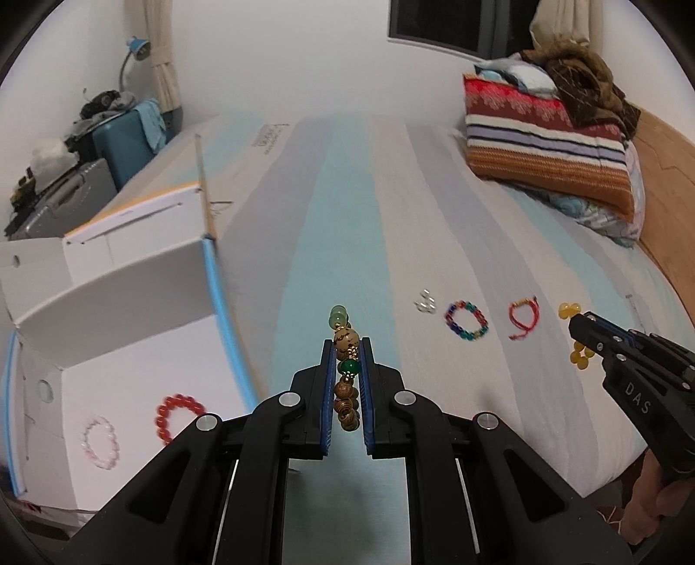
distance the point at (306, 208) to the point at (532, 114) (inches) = 32.1
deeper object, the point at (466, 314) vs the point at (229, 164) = point at (229, 164)
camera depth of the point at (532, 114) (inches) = 23.1
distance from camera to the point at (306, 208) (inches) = 20.7
